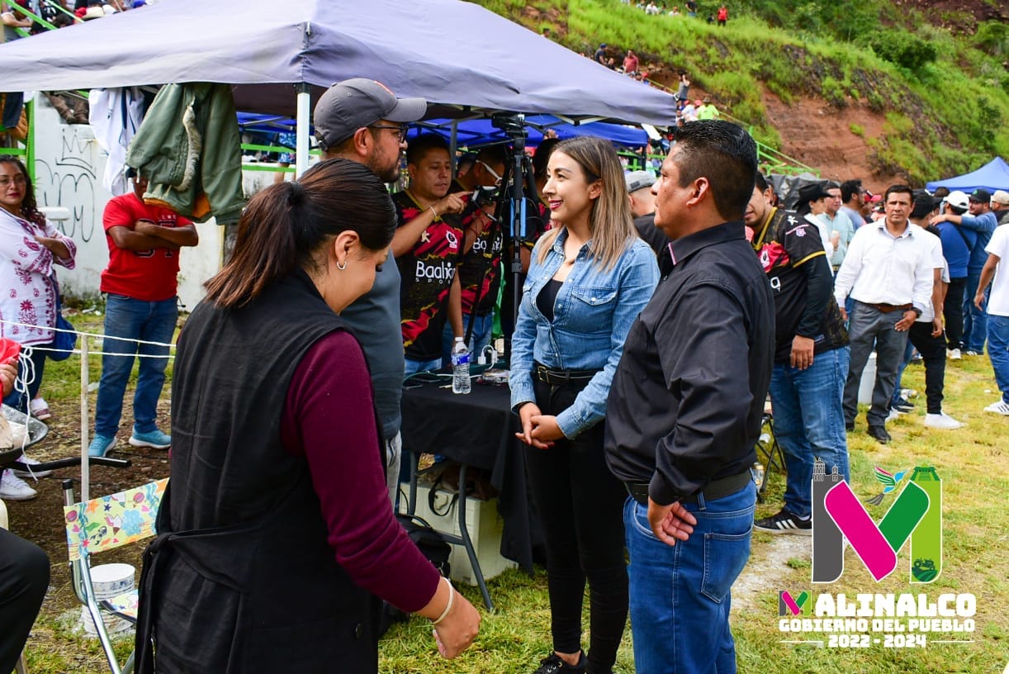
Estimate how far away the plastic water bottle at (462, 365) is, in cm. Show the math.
Edge pixels: (460, 337), (461, 394)
True size ≈ 26.6 cm
Size in pixels = √((461 − 460)² + (394 − 337)²) = 57 px
Focal length ≈ 810 px
Depth = focal length × true size ÷ size in pixels = 810 × 26.6 ÷ 57 = 378.0 cm
